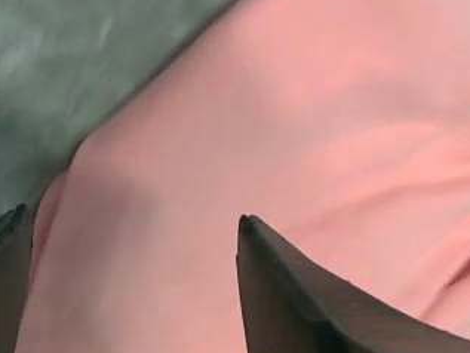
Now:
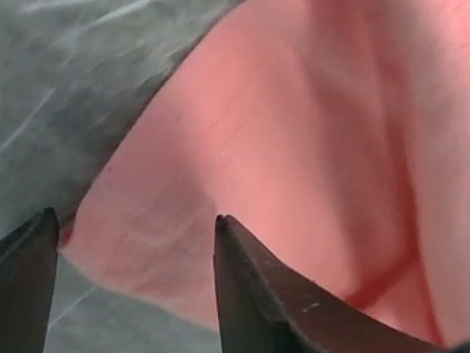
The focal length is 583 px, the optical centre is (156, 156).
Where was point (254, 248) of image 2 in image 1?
on the gripper
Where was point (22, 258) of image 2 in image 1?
on the gripper
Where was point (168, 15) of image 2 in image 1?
out of view
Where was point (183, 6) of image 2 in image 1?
out of view
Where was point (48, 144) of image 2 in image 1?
out of view
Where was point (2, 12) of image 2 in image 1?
out of view
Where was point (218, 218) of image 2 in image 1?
on the gripper
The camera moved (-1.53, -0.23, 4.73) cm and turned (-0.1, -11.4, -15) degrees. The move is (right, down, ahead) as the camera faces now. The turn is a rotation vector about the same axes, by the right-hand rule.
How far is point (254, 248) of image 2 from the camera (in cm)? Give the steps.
In image 1: it moves with the camera, so can't triangulate
Estimated depth ~ 11.6 cm
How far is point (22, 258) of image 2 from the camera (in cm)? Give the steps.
In image 1: it moves with the camera, so can't triangulate
Estimated depth ~ 11.3 cm
